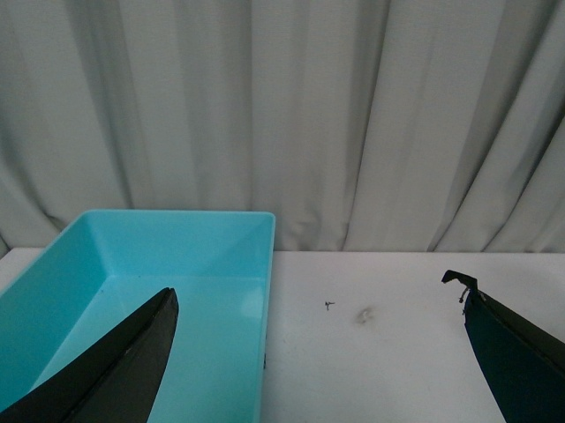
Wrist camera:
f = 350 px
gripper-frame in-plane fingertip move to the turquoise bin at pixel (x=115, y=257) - 23.3 cm left, 21.4 cm down
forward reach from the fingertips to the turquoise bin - 30.4 cm
